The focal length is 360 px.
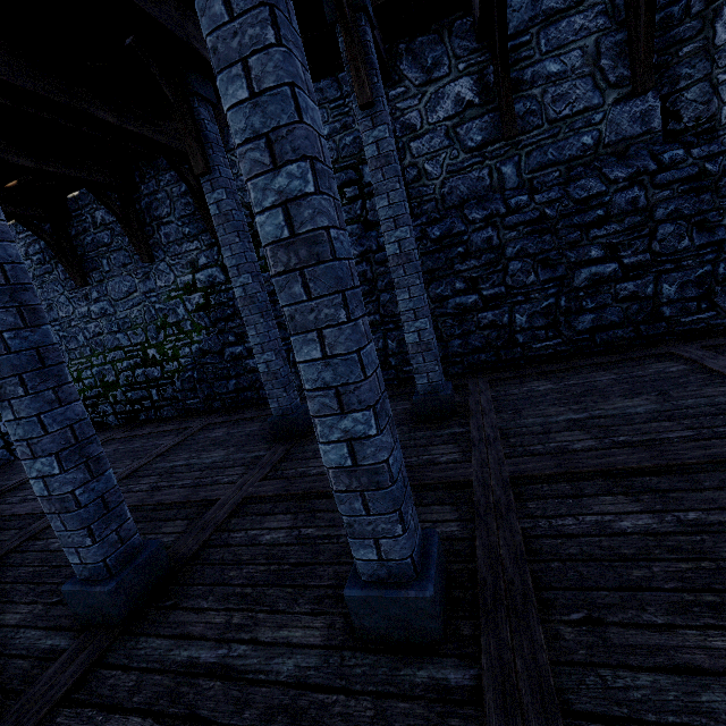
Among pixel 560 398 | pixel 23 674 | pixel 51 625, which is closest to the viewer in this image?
pixel 23 674

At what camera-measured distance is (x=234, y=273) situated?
18.1 feet

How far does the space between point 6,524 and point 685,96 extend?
12146mm

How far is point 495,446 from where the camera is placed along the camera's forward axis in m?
4.03

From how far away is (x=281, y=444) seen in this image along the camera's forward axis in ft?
18.7

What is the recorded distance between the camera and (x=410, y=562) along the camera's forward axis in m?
2.08

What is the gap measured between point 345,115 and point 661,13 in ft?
16.6

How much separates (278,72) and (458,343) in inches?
227

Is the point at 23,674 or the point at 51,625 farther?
the point at 51,625

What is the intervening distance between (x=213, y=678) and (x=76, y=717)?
33.7 inches

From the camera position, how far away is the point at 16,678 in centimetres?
261

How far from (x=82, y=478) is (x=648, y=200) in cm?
803

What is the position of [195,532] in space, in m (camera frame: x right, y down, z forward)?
(-1.77, 1.79, 3.84)

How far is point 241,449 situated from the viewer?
237 inches

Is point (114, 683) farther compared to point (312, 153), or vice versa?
point (114, 683)

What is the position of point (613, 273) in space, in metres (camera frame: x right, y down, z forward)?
(4.11, -1.46, 5.96)

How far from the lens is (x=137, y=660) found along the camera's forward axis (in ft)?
8.21

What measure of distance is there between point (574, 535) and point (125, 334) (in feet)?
35.0

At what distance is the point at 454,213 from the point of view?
6.67 m

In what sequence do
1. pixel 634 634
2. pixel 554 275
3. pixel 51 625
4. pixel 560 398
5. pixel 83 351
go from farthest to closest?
pixel 83 351 → pixel 554 275 → pixel 560 398 → pixel 51 625 → pixel 634 634

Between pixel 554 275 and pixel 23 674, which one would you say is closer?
pixel 23 674

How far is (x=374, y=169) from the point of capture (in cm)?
462

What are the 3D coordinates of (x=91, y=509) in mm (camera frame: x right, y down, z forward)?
(-2089, 1129, 2791)
